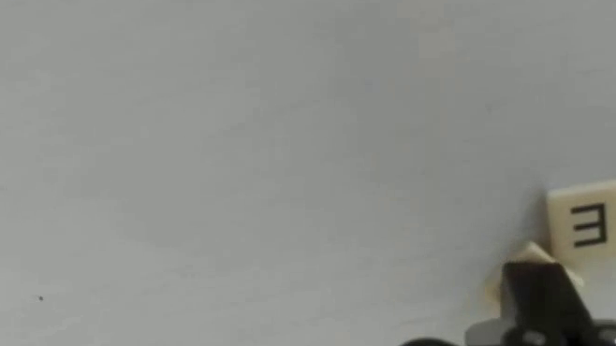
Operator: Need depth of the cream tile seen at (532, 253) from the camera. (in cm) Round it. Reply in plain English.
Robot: Depth: 16 centimetres.
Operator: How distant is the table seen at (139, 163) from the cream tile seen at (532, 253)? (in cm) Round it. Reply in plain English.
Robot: My estimate is 10 centimetres.
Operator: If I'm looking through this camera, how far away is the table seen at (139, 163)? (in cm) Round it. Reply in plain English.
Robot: The table seen at (139, 163) sits about 17 centimetres away.
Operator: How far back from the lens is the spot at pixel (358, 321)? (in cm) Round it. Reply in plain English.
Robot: Around 18 centimetres.
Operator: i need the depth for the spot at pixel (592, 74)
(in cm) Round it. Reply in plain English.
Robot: Its depth is about 15 centimetres.
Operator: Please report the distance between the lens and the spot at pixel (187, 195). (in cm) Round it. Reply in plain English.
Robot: Approximately 17 centimetres.
